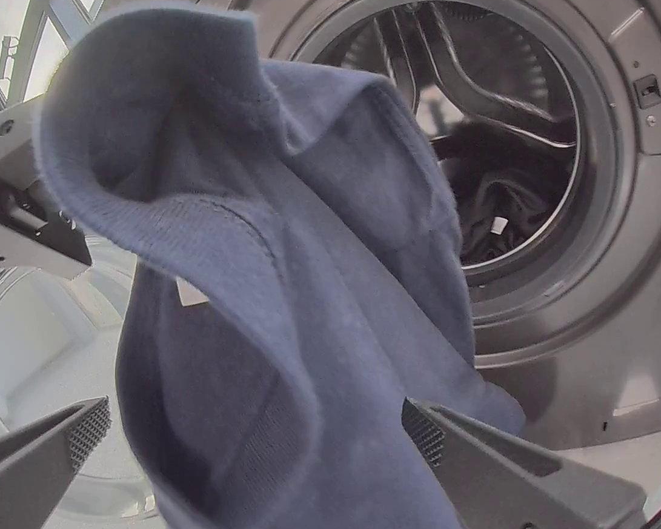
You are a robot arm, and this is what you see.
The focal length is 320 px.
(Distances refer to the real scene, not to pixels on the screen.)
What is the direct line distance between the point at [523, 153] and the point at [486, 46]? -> 175 millimetres
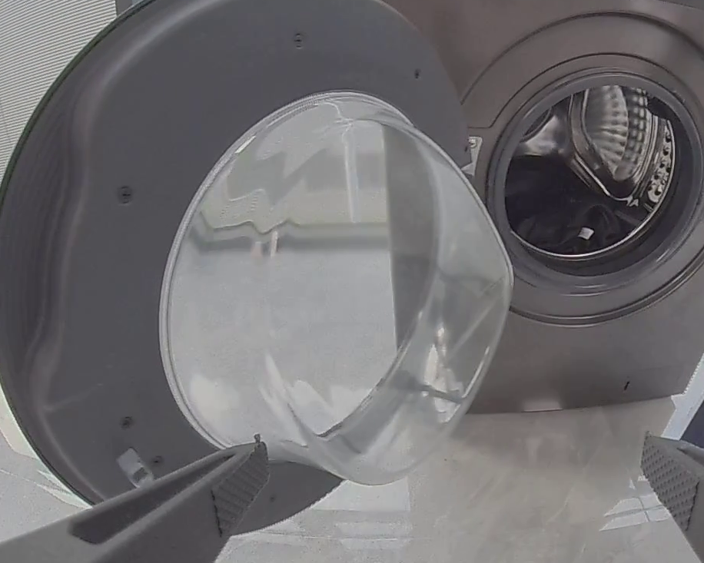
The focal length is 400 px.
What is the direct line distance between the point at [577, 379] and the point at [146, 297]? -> 683 millimetres
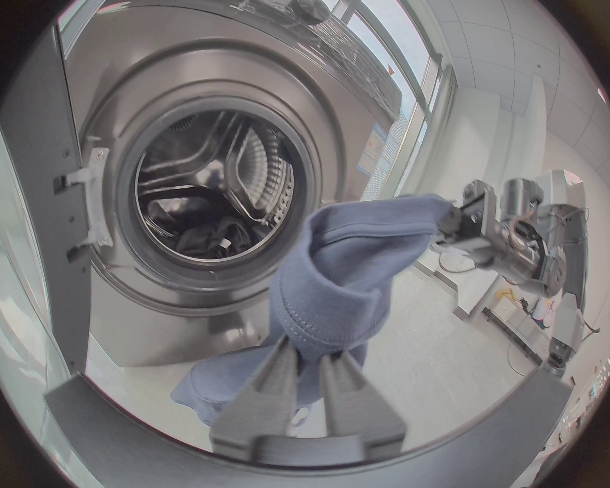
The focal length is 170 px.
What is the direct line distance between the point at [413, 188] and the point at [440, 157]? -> 602 millimetres
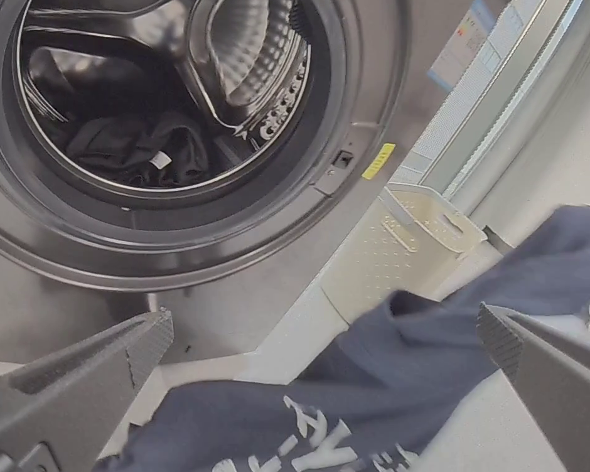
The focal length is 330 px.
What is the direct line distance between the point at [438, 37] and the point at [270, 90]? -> 374 millimetres
